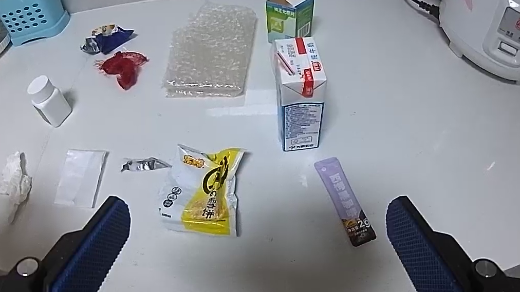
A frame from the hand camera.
Question: Give the depth of the small carton at (300,78) relative to the camera. A rough figure will do.
Answer: 0.27m.

Question: Please compute the straight-line distance between the small carton at (300,78) and the white tissue at (15,185). A rough figure will do.
Answer: 0.40m.

Question: Give me a length estimate for the small carton at (300,78). A rough figure will do.
Answer: 0.12m.

Question: Not the length, the width: how wide is the small carton at (300,78)? A rough figure will do.
Answer: 0.04m.

Question: depth of the white tissue at (15,185)
A rough figure will do.
Answer: 0.33m.

